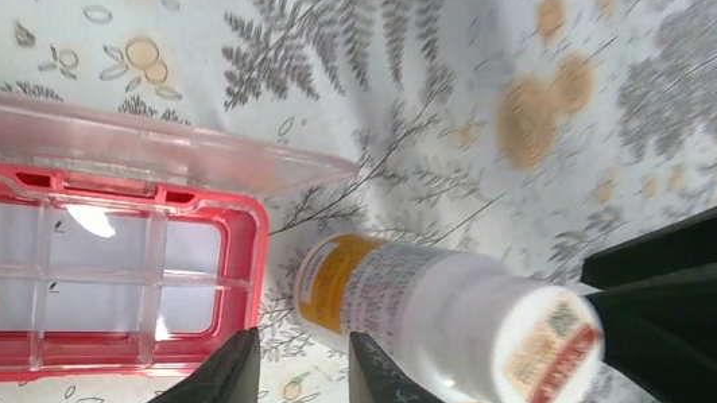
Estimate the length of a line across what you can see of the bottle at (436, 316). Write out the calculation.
Real span ≈ 11.0 cm
Opposite edges: (304, 263), (591, 379)
Apparent span = sqrt((591 - 304)^2 + (379 - 263)^2) = 310 px
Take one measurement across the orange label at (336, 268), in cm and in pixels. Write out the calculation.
Real span ≈ 3.8 cm
Opposite edges: (311, 321), (353, 234)
Apparent span = sqrt((353 - 311)^2 + (321 - 234)^2) = 97 px
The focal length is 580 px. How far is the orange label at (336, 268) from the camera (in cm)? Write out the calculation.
Distance from the camera = focal length * real span / apparent span = 580 * 3.8 / 97 = 22.7 cm
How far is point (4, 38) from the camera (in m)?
0.179
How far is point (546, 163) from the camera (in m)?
0.310
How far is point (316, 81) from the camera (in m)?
0.234
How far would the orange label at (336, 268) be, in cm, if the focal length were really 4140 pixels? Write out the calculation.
Distance from the camera = focal length * real span / apparent span = 4140 * 3.8 / 97 = 162.2 cm
